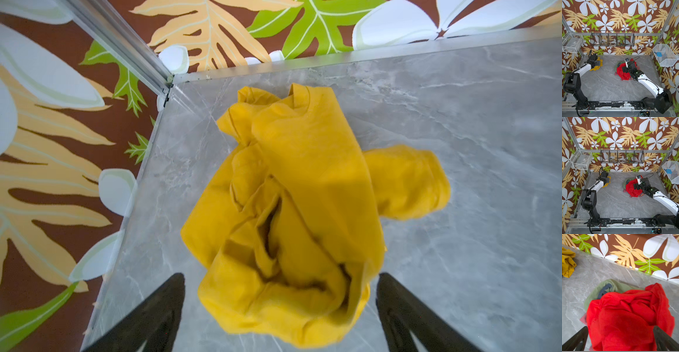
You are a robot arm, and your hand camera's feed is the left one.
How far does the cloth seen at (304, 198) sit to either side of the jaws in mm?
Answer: right by 17 millimeters
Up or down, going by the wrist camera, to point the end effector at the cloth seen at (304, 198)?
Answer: up
